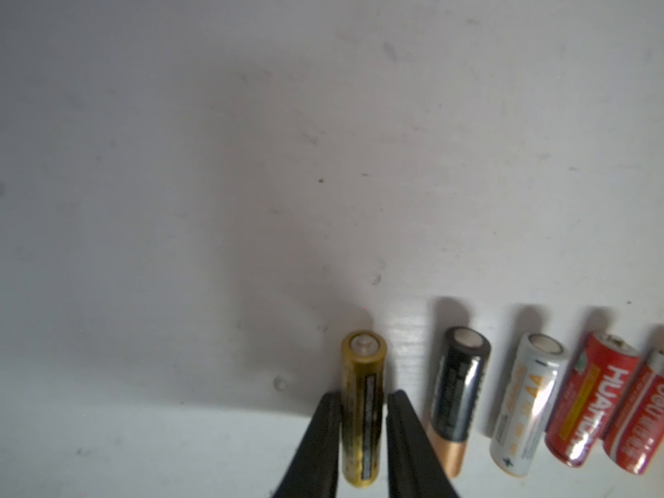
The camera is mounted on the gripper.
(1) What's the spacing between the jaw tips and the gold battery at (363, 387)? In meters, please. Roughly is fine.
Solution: Around 0.02 m.
